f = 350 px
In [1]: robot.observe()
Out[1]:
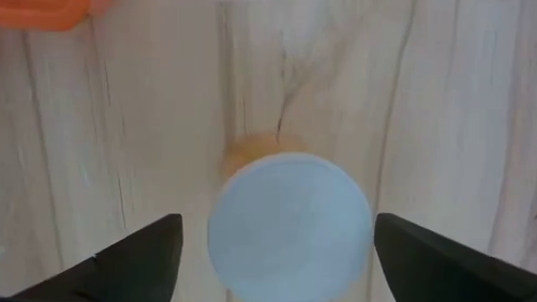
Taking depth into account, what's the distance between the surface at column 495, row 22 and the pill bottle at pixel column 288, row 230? 136 millimetres or so.
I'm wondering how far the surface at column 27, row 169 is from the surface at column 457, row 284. ~162 millimetres
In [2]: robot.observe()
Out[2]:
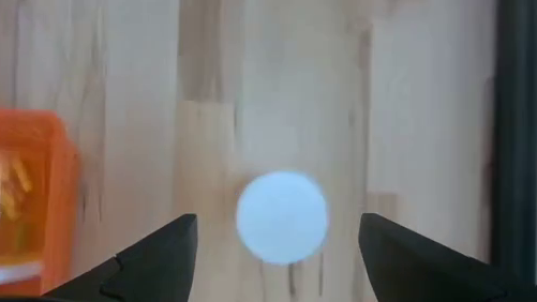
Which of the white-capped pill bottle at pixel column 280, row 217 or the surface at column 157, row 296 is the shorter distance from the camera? The surface at column 157, row 296 is closer to the camera.
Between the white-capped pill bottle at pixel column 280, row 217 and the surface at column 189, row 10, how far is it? My estimate is 150 millimetres.
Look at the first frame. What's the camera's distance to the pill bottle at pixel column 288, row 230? Maybe 91 millimetres.
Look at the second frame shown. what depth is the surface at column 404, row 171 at I'd estimate 249 millimetres.
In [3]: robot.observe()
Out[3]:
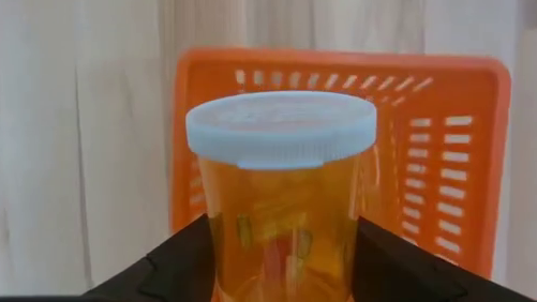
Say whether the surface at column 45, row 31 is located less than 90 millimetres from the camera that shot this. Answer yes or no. No
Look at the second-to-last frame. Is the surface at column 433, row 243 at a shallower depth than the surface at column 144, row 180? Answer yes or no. Yes
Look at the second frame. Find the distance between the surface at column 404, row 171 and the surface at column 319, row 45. Just about 105 millimetres.
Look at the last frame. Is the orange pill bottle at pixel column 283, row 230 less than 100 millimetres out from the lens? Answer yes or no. Yes
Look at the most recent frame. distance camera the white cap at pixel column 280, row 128 I'd estimate 70 millimetres.
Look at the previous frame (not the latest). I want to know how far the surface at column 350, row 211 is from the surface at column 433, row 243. Close to 160 millimetres.
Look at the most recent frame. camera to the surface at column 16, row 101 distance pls Maybe 174 millimetres.
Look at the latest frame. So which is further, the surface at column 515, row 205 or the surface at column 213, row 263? It's the surface at column 515, row 205.
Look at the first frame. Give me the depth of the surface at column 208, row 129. Around 151 millimetres.
